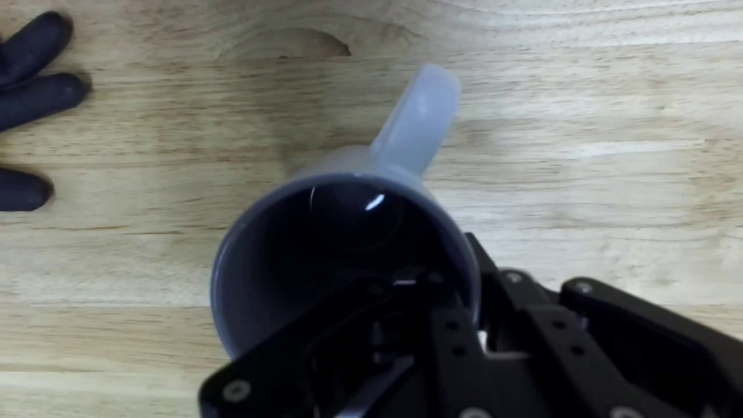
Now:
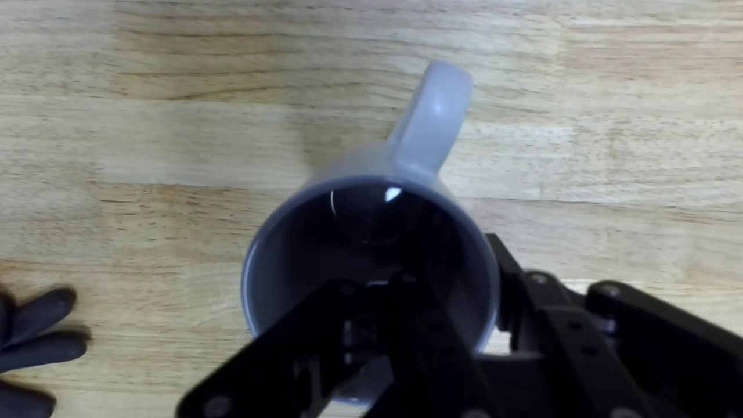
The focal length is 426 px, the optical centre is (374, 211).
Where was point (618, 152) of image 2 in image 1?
out of view
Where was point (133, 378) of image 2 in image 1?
[144, 145]
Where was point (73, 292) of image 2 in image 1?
[69, 22]
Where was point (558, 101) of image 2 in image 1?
out of view
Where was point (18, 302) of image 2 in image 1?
[5, 43]
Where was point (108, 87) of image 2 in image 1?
out of view
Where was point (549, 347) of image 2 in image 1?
on the gripper
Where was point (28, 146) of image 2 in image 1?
out of view
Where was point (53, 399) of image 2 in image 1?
[51, 184]
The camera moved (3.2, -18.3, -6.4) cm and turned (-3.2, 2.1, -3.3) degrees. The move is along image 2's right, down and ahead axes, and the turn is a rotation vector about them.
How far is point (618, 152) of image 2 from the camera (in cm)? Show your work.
In image 1: out of view, so can't triangulate
Estimated depth ~ 24.6 cm
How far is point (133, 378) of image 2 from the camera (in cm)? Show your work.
In image 1: (144, 145)
Lens distortion: small
With the camera's turn undone = (144, 145) rotated by (3.2, -2.1, 3.3) degrees = (126, 105)
Parallax in y = 105 - 378 = -273 px
Pixels from centre = 105 - 211 = -106 px
Depth = (focal length * move down - pixels from centre * move ahead) / parallax = (426 * (-18.3) - (-106) * (-6.4)) / (-273) = (-7795.8 - 678.4) / (-273) = -8474.2 / (-273) = 31.0 cm
